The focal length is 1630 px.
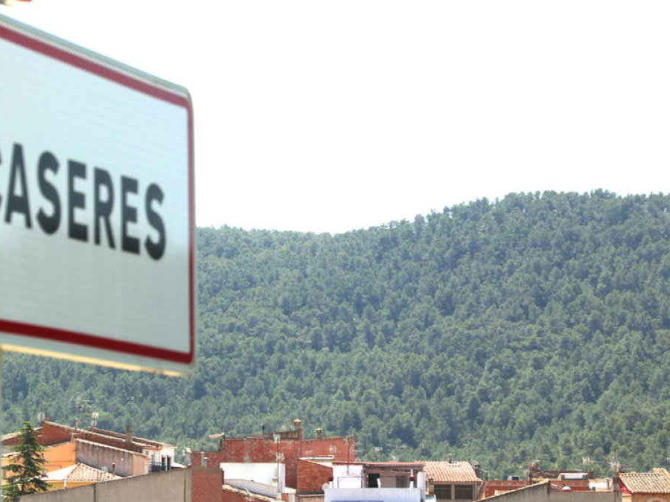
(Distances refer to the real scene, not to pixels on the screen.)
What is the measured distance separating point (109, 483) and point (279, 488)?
87.1 feet

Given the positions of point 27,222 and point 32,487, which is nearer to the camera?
point 27,222

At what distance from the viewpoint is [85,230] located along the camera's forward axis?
9.89 ft

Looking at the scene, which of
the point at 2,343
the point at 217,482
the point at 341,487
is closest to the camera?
the point at 2,343

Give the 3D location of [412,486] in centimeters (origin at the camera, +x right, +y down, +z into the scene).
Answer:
(327, 1001, 6907)

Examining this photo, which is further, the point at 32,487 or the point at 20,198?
the point at 32,487

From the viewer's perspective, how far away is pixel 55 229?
2943mm

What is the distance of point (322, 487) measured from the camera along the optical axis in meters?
71.8

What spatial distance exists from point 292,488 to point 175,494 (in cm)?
2801

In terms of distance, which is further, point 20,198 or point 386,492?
point 386,492

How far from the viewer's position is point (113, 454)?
2666 inches

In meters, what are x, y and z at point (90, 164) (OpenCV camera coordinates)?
(-0.46, -0.16, 3.05)

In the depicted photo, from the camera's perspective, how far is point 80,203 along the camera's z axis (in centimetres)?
300

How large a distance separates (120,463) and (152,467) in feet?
29.9

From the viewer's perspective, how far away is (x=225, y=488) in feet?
206

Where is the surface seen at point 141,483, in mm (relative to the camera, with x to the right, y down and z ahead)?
(-5943, 7118, 49779)

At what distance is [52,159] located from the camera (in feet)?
9.70

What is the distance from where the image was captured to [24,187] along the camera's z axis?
9.45ft

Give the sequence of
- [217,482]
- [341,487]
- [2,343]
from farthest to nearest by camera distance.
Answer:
[341,487]
[217,482]
[2,343]

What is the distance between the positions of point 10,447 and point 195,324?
70009 millimetres

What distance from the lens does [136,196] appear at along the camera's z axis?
316 centimetres

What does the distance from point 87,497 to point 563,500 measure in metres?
16.2

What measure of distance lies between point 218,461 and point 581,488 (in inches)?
704
